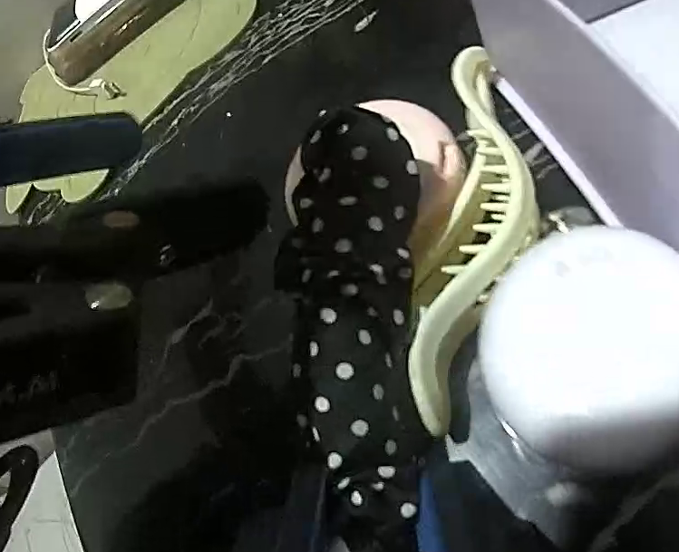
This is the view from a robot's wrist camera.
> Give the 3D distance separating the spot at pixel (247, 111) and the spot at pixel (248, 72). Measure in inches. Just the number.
1.0
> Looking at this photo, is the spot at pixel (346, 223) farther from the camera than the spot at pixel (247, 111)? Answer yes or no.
no
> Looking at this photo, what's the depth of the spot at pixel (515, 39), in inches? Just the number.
5.3
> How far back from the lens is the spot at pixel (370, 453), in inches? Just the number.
4.6
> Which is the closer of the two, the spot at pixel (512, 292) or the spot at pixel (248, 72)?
spot at pixel (512, 292)
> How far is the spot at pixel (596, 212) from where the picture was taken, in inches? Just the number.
5.5
